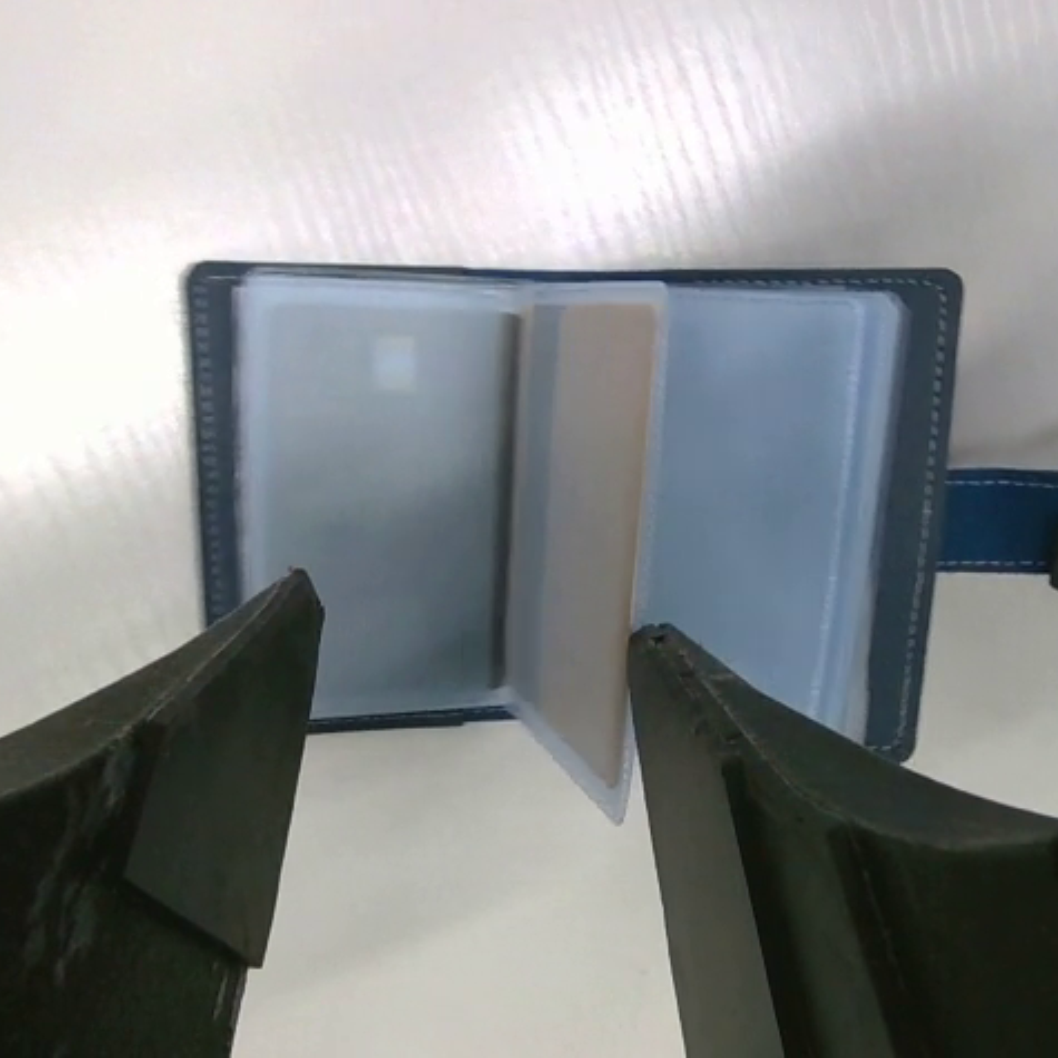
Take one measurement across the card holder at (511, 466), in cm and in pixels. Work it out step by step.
True size ≈ 15.5 cm
Edges: (201, 537), (936, 545)
Size in the image = √((936 − 201)² + (545 − 537)²) = 735 px
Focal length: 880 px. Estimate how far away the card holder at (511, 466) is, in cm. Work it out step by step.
Depth = focal length × true size / size in the image = 880 × 15.5 / 735 = 18.6 cm
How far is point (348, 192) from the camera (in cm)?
18.1
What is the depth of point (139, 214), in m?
0.18
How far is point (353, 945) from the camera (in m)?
0.22
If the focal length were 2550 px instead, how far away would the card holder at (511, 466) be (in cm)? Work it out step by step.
Depth = focal length × true size / size in the image = 2550 × 15.5 / 735 = 53.8 cm
